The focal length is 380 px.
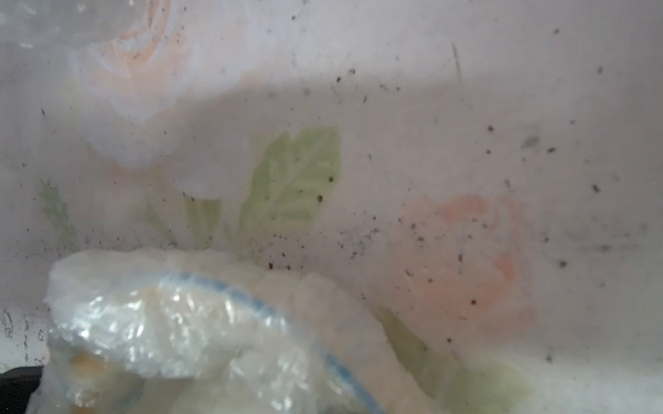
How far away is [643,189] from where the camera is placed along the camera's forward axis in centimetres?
9.1

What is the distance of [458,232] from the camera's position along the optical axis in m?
0.11

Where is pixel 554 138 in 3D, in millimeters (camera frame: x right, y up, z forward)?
(57, 16, 97)

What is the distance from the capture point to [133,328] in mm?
114

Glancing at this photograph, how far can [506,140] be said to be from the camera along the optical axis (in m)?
0.10

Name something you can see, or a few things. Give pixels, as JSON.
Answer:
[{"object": "bowl", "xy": [262, 312]}]

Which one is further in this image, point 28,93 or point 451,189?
point 28,93

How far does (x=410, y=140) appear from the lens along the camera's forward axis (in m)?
0.11

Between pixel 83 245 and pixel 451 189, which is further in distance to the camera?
pixel 83 245

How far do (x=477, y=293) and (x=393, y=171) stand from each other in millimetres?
42

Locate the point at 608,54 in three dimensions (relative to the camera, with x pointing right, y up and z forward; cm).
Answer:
(6.6, 3.4, 8.9)

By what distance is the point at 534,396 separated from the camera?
0.11 metres

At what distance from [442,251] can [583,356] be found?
4.5 cm

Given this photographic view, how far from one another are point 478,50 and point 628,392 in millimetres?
94

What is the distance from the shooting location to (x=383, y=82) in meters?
0.11

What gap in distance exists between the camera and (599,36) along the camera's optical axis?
3.50 inches

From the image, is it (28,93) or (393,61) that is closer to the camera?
(393,61)

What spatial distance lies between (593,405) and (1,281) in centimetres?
31.2
